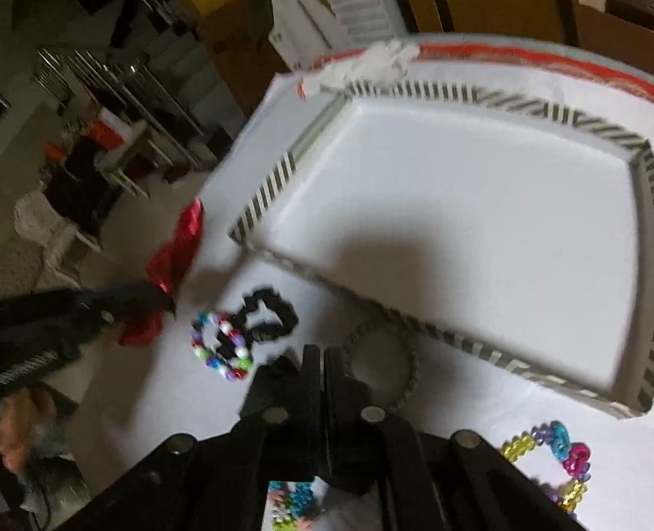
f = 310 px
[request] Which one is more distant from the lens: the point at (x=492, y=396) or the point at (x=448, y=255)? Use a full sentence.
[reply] Ranking the point at (x=492, y=396) and the point at (x=448, y=255) by depth, the farther comes out as the point at (x=448, y=255).
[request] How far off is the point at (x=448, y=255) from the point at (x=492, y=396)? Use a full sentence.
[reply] Going straight from the point at (x=492, y=396) to the point at (x=448, y=255) covers 10.1 cm.
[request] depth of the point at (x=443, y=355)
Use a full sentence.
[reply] From where the picture was taken, the point at (x=443, y=355) is about 17.5 cm away.
